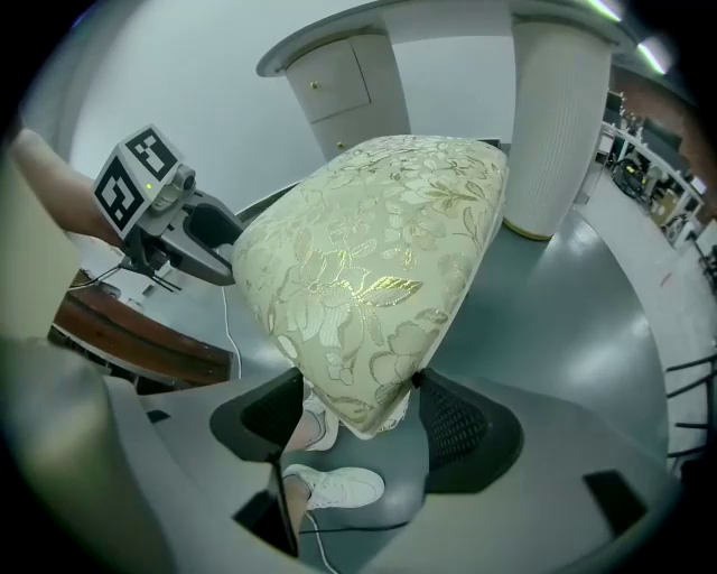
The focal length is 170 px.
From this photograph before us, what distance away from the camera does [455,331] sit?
0.45m

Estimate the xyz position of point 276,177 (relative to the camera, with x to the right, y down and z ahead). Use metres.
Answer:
(-0.638, -0.818, 1.084)

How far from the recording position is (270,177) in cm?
107.4

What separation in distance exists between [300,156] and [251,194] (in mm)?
526

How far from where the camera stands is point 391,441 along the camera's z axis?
1.153 feet

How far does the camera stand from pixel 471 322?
0.44 meters

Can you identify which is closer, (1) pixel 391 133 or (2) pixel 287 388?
(2) pixel 287 388

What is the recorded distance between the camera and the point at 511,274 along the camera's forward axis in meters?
0.46

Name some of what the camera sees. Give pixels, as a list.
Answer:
- drawers (335, 84)
- leg (559, 123)

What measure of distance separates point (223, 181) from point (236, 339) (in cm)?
123.8

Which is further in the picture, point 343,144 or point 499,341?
point 343,144

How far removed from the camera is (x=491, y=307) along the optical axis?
0.44 m

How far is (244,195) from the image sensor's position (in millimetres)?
1144

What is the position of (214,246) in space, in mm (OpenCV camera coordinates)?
(-209, -57, 196)

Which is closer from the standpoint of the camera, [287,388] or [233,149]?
[287,388]

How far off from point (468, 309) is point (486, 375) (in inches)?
7.63

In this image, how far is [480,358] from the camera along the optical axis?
386mm

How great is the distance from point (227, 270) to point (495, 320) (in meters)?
0.61
